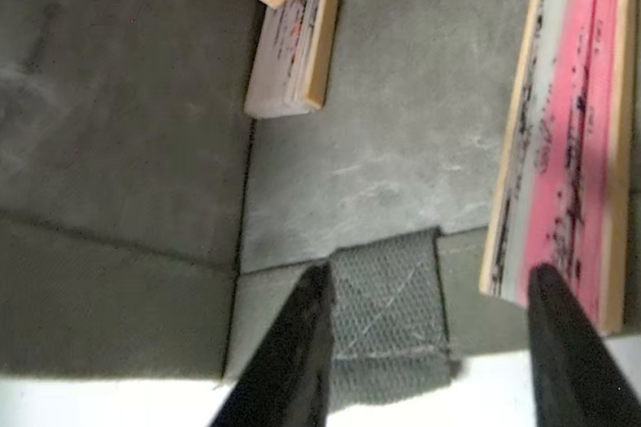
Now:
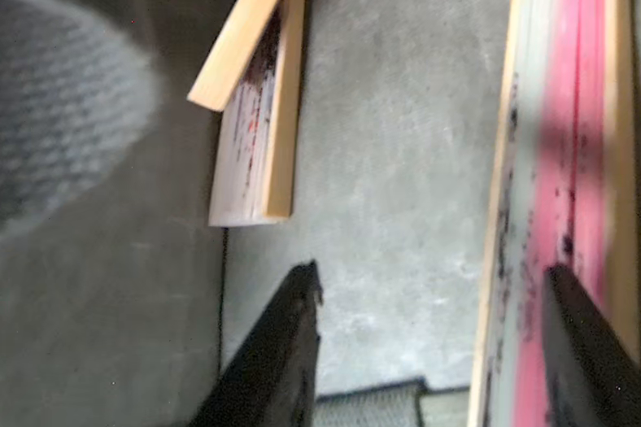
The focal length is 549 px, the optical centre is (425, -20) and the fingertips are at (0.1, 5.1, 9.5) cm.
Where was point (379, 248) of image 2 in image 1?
[405, 130]
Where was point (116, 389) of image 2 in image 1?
[170, 214]
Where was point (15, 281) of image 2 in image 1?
[108, 98]
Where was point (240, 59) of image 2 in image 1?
out of view
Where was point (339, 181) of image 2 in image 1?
[372, 79]
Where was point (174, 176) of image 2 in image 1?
[222, 61]
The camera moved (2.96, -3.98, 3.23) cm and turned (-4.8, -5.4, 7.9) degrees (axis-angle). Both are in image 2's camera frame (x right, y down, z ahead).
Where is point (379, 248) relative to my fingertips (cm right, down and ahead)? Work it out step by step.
Match in image 1: (405, 130)
Lens distortion: small
With the camera's turn undone = (405, 130) rotated by (4.8, 5.4, -7.9) degrees = (474, 80)
Shift in y = 80 - 248 = -168 px
Pixels from centre = 80 - (-20) = 100 px
Depth = (focal length × move down - pixels from centre × move ahead) / shift = (549 × (-3.98) - 100 × 3.23) / (-168) = (-2185.02 - 323) / (-168) = -2508.02 / (-168) = 14.9 cm
Right of the camera ≈ -1.3 cm
Down from the camera ≈ 6.8 cm
Offset = (right, down, depth) - fingertips = (-1.3, 6.8, 14.9) - (0.1, 5.1, 9.5) = (-1.4, 1.7, 5.4) cm
Would closing now pinch that exact spot? no
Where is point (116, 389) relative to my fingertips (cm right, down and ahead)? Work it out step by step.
Match in image 1: (170, 214)
Lens distortion: small
With the camera's turn undone = (170, 214) rotated by (4.8, 5.4, -7.9) degrees = (266, 181)
Shift in y = 181 - 389 = -208 px
Pixels from centre = 181 - (-20) = 201 px
Depth = (focal length × move down - pixels from centre × move ahead) / shift = (549 × (-3.98) - 201 × 3.23) / (-208) = (-2185.02 - 649.23) / (-208) = -2834.25 / (-208) = 13.6 cm
Right of the camera ≈ -7.6 cm
Down from the camera ≈ 9.5 cm
Offset = (right, down, depth) - fingertips = (-7.6, 9.5, 13.6) - (0.1, 5.1, 9.5) = (-7.7, 4.4, 4.1) cm
Would closing now pinch that exact spot? no
